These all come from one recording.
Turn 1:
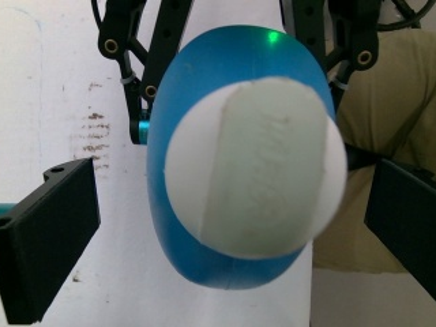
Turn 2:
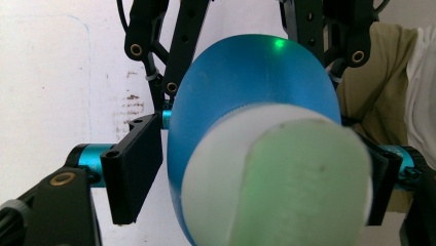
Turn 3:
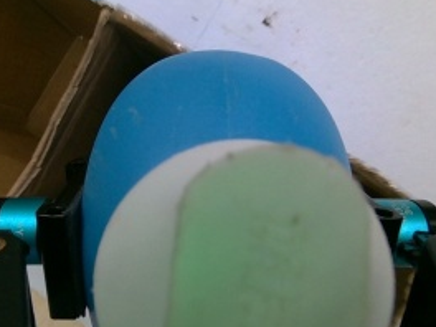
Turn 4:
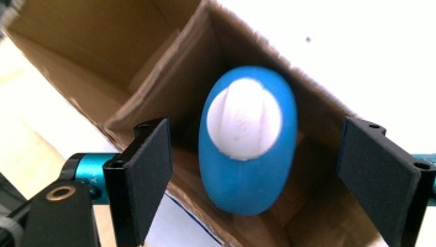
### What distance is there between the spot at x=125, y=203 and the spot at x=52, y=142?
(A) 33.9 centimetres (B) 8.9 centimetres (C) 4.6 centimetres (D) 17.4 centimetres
(A) 33.9 centimetres

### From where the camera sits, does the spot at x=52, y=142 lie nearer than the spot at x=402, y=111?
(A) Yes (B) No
(B) No

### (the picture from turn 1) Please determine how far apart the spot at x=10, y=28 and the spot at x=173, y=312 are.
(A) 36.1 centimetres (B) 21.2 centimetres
(A) 36.1 centimetres

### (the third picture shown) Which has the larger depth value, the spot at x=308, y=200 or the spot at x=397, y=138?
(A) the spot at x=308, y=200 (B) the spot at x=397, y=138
(B) the spot at x=397, y=138

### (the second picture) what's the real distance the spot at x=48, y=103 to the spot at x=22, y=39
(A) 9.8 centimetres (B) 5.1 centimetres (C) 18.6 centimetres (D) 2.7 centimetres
(A) 9.8 centimetres

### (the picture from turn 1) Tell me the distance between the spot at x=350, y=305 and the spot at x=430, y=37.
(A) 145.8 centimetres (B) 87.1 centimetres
(B) 87.1 centimetres

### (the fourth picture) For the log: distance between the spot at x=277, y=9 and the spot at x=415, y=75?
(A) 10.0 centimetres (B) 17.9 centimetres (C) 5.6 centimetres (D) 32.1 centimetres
(B) 17.9 centimetres

